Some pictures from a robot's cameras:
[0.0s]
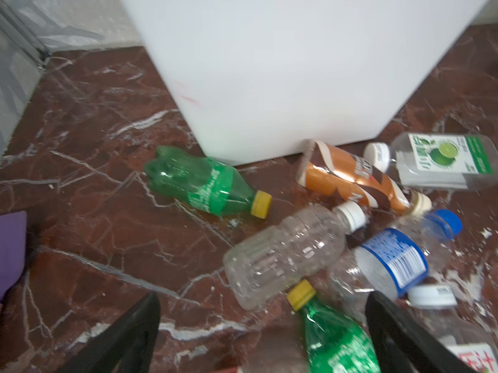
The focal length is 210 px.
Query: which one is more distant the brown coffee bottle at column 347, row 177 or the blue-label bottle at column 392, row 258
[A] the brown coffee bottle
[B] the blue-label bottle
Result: A
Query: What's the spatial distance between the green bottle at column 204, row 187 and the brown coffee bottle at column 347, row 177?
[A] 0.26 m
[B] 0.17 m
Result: B
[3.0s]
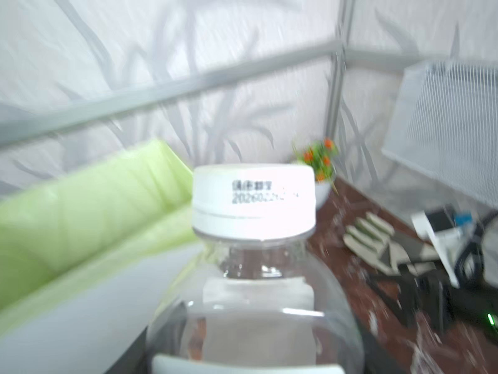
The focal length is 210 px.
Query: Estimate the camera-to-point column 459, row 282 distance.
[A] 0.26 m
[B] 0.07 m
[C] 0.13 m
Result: A
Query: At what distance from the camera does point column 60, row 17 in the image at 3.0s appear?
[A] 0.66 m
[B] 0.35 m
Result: B
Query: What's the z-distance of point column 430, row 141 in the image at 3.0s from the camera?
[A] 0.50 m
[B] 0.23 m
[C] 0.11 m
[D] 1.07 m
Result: A
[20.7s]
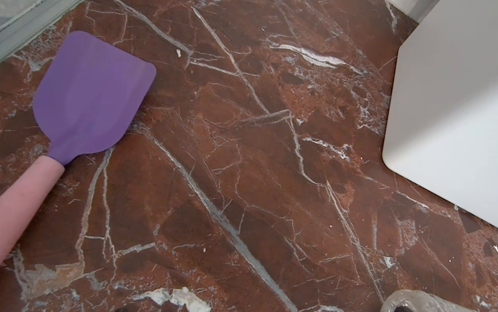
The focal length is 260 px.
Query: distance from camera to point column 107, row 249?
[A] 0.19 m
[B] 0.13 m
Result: A
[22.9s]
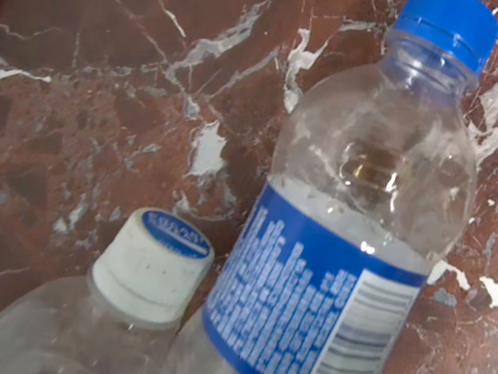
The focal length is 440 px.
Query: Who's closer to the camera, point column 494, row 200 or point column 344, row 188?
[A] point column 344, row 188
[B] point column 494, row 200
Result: A
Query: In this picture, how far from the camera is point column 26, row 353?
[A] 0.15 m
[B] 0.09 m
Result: A
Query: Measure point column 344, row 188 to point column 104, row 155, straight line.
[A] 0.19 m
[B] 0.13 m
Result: B
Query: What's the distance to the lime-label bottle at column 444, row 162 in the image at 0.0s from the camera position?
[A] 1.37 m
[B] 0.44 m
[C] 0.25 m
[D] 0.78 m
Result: C
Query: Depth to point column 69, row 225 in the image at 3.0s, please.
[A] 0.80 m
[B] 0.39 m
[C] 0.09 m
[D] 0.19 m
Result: B
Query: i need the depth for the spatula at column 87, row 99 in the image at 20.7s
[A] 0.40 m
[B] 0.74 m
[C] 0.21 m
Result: C
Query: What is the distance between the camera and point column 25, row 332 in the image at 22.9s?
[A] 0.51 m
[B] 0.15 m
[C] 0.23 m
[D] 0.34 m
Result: B
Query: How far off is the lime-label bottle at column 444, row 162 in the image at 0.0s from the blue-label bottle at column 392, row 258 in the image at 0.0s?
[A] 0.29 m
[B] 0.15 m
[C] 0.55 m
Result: B
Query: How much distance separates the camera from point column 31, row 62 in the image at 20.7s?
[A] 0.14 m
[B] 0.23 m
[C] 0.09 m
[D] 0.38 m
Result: B
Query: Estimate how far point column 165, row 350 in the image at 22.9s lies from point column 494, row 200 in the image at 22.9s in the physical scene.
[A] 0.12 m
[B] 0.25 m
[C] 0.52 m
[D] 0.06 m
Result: A
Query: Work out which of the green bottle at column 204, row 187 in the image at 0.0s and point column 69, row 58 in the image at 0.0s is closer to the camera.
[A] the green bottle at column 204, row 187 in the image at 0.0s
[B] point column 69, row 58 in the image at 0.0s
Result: A
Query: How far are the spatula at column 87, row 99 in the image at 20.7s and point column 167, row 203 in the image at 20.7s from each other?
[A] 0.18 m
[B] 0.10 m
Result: B
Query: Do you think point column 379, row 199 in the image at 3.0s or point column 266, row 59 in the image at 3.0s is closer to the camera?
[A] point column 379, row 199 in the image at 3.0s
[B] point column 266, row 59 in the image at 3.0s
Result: B
